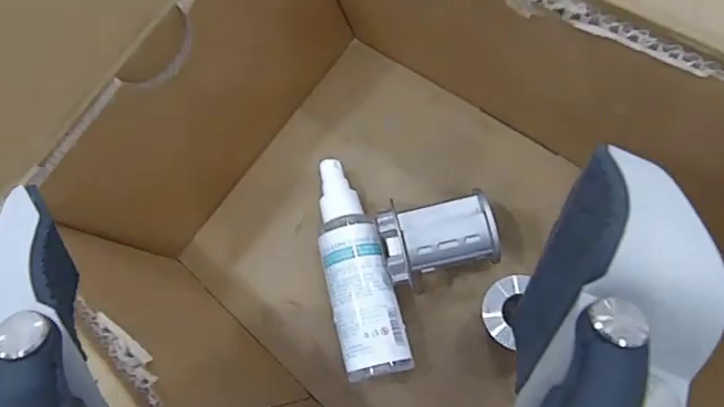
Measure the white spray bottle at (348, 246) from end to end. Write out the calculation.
Actual size ≈ 13.4 cm
Endpoints: (327, 160), (381, 373)
Size in the image = √((381 − 327)² + (373 − 160)²) = 220 px
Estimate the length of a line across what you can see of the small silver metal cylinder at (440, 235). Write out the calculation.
Actual size ≈ 6.4 cm
Endpoints: (386, 250), (495, 222)
Size in the image = √((495 − 386)² + (250 − 222)²) = 113 px
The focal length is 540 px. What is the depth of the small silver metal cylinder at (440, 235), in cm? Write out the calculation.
Distance = focal length × actual size / size in the image = 540 × 6.4 / 113 = 30.6 cm
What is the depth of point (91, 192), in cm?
30.4
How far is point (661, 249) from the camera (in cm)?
7.9
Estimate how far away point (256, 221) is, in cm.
39.6
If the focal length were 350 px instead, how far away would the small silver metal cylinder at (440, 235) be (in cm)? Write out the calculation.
Distance = focal length × actual size / size in the image = 350 × 6.4 / 113 = 19.8 cm
